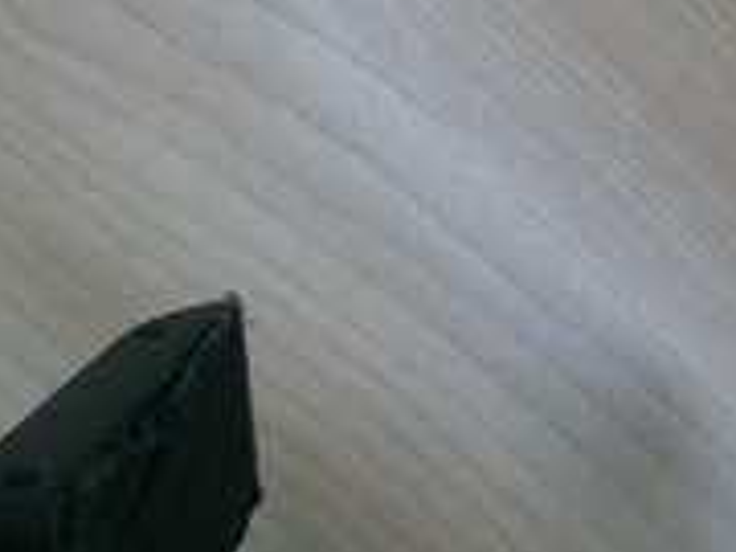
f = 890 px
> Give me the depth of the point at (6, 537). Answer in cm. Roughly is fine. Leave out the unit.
7
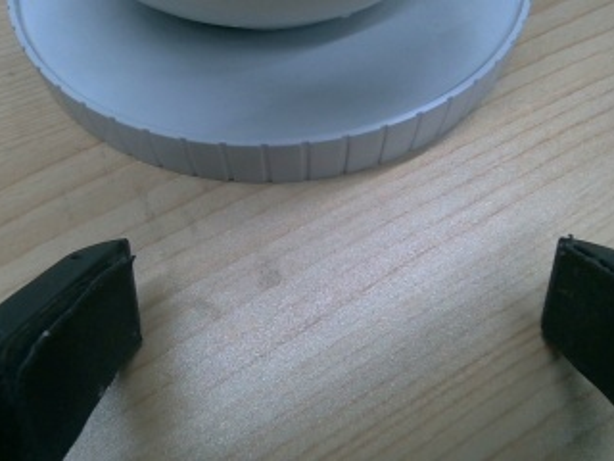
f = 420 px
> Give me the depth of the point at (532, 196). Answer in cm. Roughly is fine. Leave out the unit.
11
